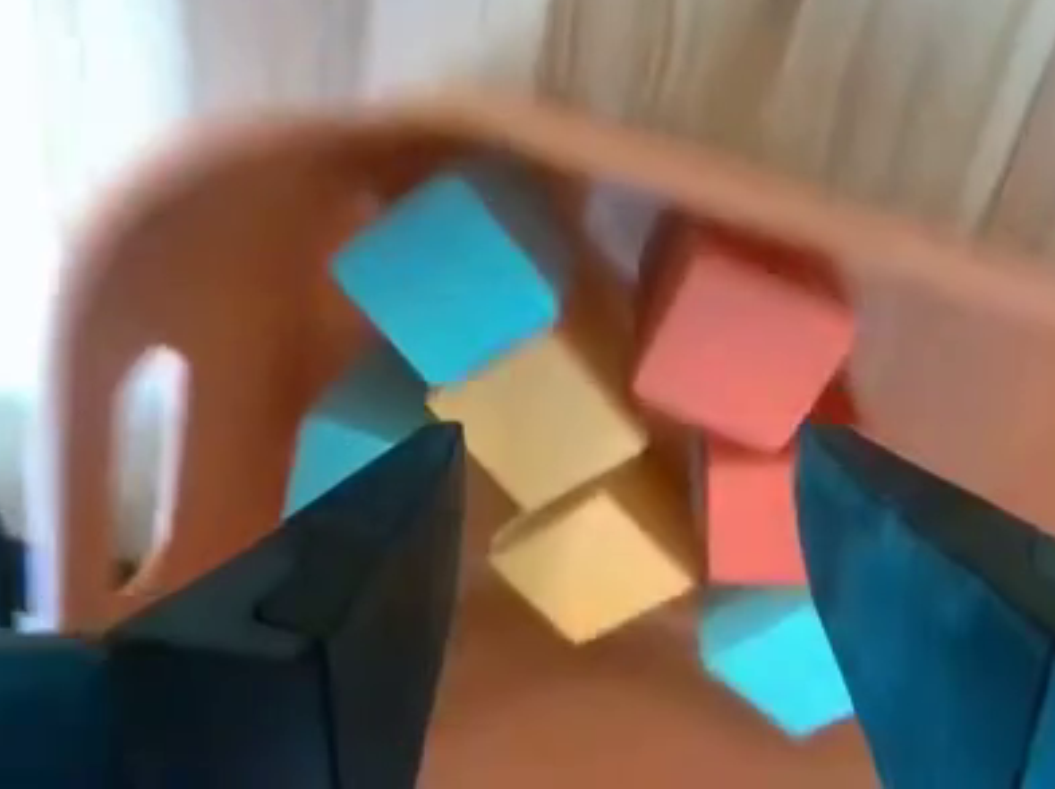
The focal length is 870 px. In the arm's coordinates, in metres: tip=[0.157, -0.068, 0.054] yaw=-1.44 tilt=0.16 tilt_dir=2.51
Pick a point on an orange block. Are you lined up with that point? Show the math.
Orange block: at (747, 323)
Going straight down, the gripper lands at: (648, 294)
Gap right in the picture ≈ 0.017 m
Gap up in the picture ≈ -0.001 m
Picture right, in the arm's axes = (cos(yaw), sin(yaw)) = (cos(-1.44), sin(-1.44)) = (0.130, -0.991)
Picture up, in the arm's axes = (-sin(yaw), cos(yaw)) = (0.991, 0.130)
Move = gap right × picture right + gap up × picture up = 0.017 × (0.130, -0.991) + (-0.001) × (0.991, 0.130) = (0.001, -0.017) m
Goal = tip + move = (0.157, -0.068) + (0.001, -0.017) = (0.158, -0.085) m
Length of the move = √(0.001² + (-0.017)²) = 0.017 m
Lined up (within 0.02 m)? 0.017 < 0.02, so yes
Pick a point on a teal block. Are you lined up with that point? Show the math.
Teal block: at (771, 664)
Going straight down, the gripper lands at: (648, 294)
Gap right in the picture ≈ 0.029 m
Gap up in the picture ≈ -0.079 m
Picture right, in the arm's axes = (cos(yaw), sin(yaw)) = (cos(-1.44), sin(-1.44)) = (0.130, -0.991)
Picture up, in the arm's axes = (-sin(yaw), cos(yaw)) = (0.991, 0.130)
Move = gap right × picture right + gap up × picture up = 0.029 × (0.130, -0.991) + (-0.079) × (0.991, 0.130) = (-0.075, -0.039) m
Goal = tip + move = (0.157, -0.068) + (-0.075, -0.039) = (0.082, -0.107) m
Length of the move = √((-0.075)² + (-0.039)²) = 0.085 m
Lined up (within 0.02 m)? 0.085 ≥ 0.02, so no
